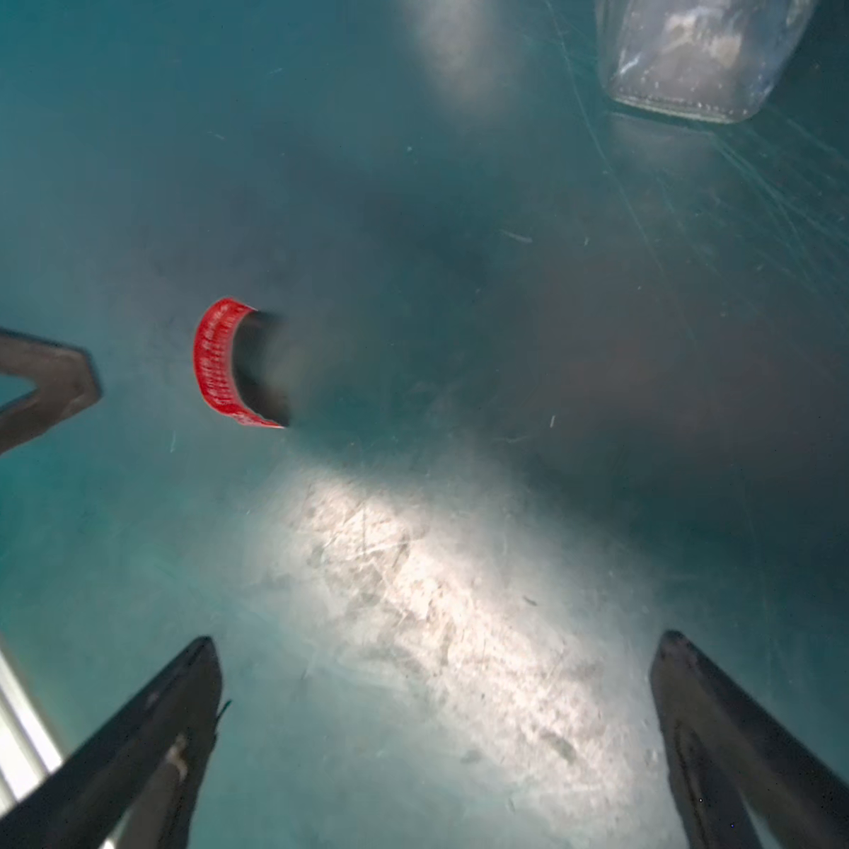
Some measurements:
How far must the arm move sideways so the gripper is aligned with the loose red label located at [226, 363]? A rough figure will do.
Left: 9 cm.
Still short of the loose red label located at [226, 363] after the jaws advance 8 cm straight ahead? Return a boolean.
True
